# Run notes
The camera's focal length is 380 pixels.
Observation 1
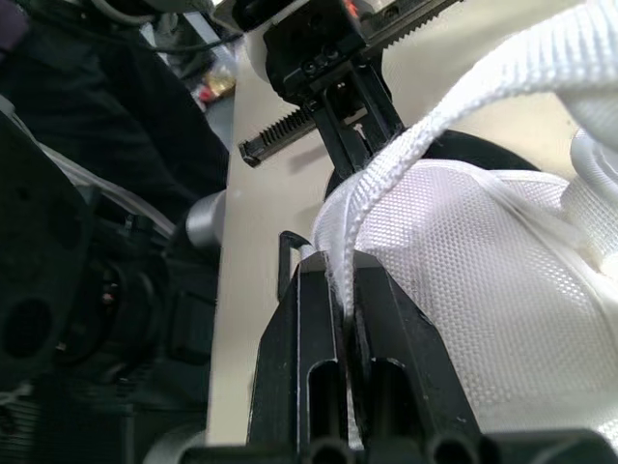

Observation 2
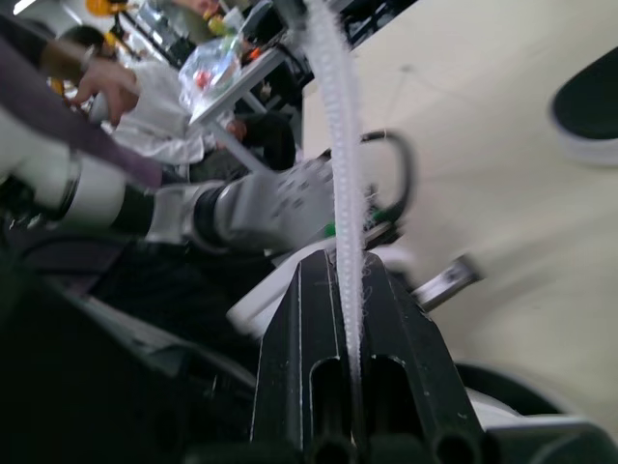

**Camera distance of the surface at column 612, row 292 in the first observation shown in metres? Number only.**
0.094

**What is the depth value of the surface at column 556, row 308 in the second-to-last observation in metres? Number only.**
0.098

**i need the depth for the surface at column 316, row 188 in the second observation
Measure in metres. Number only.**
0.265

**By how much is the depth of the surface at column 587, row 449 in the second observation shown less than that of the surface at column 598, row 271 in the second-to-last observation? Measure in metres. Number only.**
0.050

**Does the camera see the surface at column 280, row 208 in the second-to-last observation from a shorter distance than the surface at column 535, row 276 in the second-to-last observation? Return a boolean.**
False

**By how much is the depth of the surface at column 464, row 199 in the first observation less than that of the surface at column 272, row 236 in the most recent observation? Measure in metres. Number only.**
0.160

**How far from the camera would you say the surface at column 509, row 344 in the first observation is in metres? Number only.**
0.095

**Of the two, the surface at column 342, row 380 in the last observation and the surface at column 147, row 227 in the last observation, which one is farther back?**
surface at column 147, row 227 in the last observation

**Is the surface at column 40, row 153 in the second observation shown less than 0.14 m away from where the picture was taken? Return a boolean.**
False

